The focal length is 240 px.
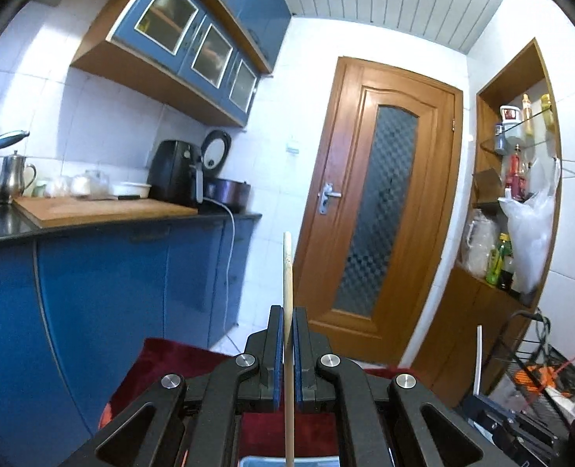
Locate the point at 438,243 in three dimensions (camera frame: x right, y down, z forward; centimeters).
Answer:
(89.1, 4.6, 123.1)

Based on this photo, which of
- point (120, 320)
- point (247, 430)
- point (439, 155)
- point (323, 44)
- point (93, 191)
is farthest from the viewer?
point (323, 44)

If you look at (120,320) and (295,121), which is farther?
(295,121)

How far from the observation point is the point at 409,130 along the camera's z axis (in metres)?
1.217

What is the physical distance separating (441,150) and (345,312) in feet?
3.833

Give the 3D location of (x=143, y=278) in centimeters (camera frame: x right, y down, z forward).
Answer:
(-44.1, 13.0, 63.6)

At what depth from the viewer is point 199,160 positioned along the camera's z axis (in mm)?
1034

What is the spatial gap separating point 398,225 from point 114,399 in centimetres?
142.2

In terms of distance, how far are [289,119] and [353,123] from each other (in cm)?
38.9

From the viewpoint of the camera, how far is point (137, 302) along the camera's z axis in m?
0.618

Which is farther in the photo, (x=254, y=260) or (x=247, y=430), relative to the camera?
(x=254, y=260)

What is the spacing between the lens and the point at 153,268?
0.677 m

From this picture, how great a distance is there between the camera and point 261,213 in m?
1.472

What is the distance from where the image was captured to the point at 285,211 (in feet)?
4.721

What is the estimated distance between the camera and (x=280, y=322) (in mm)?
102

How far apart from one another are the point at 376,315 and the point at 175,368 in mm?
1285

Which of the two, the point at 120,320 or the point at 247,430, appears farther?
the point at 120,320

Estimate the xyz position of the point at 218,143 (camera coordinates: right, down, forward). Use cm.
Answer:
(-40.8, -54.0, 132.9)

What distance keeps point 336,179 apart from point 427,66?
1.081 m

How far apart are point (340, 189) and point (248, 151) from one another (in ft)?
2.038

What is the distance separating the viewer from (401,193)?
126.7 centimetres

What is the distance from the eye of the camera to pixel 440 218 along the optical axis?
3.998 feet

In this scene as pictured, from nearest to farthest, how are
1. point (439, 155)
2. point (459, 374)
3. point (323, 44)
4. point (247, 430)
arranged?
point (247, 430) → point (459, 374) → point (439, 155) → point (323, 44)
